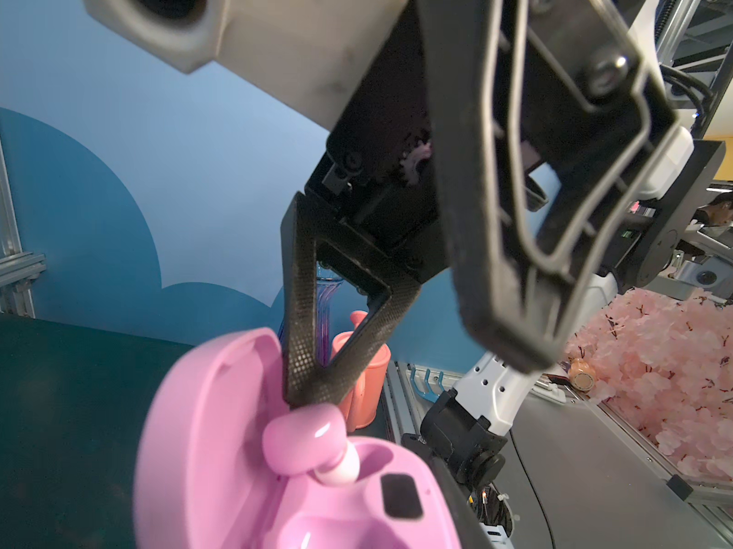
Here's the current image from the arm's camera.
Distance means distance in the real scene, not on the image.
Q1. Find the distance between the point at (83, 383) and the point at (378, 299).
A1. About 53.9 cm

Q2. What's the distance between the point at (333, 91) and the point at (252, 177)?
A2. About 47.9 cm

Q3. the point at (7, 290) further than 40 cm from cam
True or false?
A3. True

Q4. Which object has the greater depth, the point at (333, 91) or the point at (83, 383)?
A4. The point at (83, 383)

